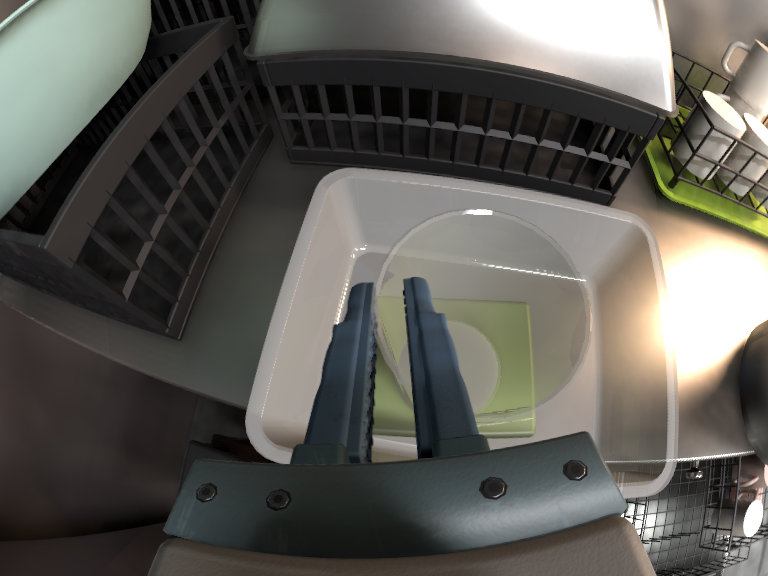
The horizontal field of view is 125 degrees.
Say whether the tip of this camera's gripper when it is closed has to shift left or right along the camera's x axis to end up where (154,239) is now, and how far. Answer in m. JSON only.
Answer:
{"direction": "left", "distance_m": 0.184}

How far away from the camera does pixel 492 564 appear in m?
0.04

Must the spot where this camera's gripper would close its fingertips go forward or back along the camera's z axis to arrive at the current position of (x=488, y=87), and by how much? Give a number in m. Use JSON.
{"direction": "forward", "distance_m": 0.074}

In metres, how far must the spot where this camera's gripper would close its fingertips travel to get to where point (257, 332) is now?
0.17

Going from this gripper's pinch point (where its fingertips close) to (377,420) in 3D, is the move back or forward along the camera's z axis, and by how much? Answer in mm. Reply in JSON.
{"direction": "forward", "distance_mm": 72}

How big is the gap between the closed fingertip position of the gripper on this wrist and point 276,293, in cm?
16.9

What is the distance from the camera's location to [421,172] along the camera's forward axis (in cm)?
35.1

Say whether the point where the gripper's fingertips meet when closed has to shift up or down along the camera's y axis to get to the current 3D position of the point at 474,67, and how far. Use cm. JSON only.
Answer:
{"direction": "up", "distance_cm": 17.4}

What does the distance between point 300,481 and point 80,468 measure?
0.93 meters

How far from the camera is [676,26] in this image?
318 mm

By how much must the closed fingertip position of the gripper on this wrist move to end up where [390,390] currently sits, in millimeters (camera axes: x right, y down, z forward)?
(2, 71, 81)

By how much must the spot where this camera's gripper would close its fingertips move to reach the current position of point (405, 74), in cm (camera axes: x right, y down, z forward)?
(1.4, -17.6, 8.0)

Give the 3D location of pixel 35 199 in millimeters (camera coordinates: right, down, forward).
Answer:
(-588, -149, 374)

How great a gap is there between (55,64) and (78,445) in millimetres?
820

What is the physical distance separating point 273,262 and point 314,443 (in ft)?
0.87

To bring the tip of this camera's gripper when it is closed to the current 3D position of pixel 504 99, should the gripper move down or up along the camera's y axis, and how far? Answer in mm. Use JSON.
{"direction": "up", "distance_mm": 158}

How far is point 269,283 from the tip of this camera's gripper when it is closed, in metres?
0.18

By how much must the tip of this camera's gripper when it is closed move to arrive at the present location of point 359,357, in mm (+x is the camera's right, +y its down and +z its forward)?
(-11, 18, -58)

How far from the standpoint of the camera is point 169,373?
0.904 feet

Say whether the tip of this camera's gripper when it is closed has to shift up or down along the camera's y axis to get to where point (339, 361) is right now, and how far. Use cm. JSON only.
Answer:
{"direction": "down", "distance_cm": 1.9}
